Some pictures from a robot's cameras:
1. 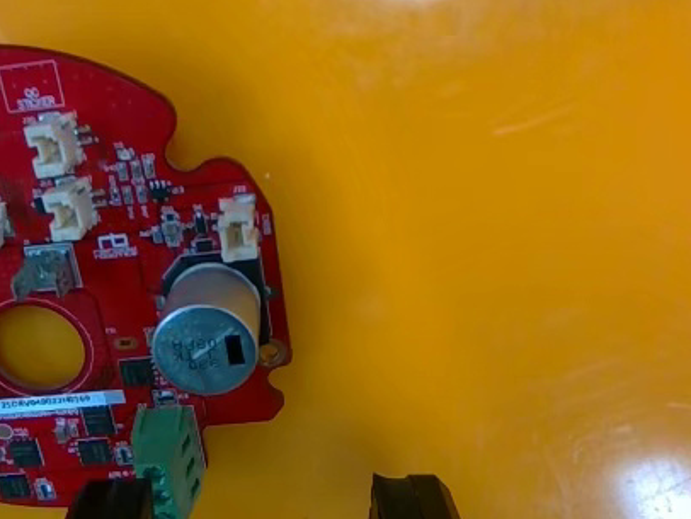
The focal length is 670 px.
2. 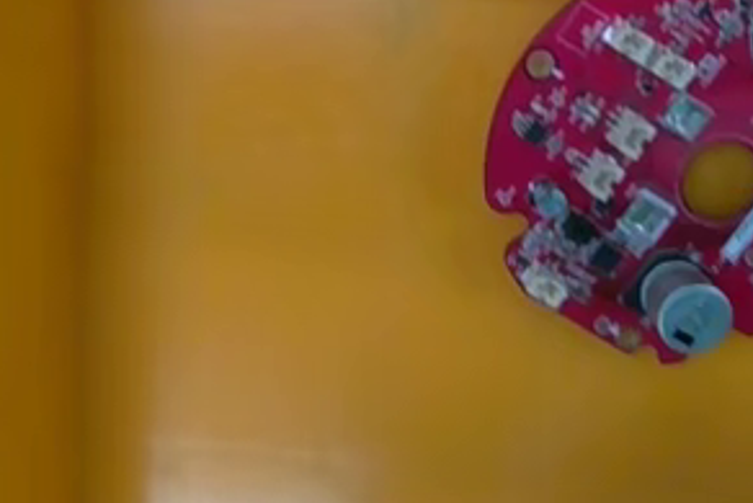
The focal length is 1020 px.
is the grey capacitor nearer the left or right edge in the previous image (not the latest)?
Left

